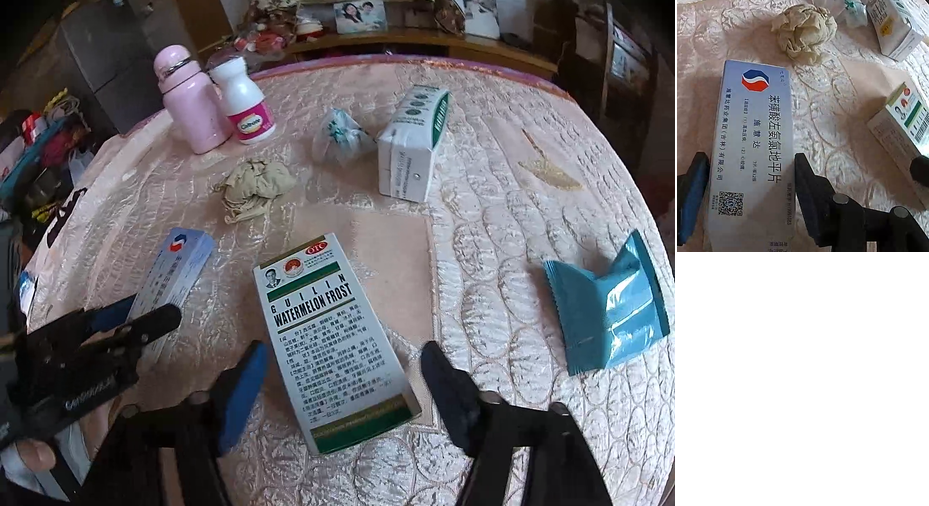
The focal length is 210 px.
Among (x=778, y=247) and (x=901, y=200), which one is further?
(x=901, y=200)

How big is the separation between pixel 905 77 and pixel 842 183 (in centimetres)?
15.7

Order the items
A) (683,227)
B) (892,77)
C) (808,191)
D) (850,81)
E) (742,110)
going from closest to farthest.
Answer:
(683,227), (808,191), (742,110), (850,81), (892,77)

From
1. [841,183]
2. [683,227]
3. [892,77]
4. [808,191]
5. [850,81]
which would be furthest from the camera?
[892,77]

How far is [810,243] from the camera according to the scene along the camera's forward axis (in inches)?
4.70

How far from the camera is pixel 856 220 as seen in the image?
0.072 m

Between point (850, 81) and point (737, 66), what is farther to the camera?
point (850, 81)

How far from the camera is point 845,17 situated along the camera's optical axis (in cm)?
21.6

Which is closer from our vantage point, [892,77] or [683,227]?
[683,227]

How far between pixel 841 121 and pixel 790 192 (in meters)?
0.079

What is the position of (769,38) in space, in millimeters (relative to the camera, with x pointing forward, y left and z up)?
(181, 29, 80)

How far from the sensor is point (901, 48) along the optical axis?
21.5 cm

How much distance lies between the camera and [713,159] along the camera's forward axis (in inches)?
3.91

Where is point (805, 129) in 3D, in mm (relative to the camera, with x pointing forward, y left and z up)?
(152, -2, -3)

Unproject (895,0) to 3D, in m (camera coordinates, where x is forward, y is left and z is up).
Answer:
(0.213, -0.125, 0.147)

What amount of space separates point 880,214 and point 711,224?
0.251 feet

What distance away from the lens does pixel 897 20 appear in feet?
0.644

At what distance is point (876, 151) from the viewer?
165 millimetres

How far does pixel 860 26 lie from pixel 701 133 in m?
0.222

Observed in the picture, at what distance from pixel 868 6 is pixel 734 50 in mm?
207

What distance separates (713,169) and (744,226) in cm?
3.2

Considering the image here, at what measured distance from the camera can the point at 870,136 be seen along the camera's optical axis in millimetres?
169

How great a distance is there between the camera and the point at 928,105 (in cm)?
22.1
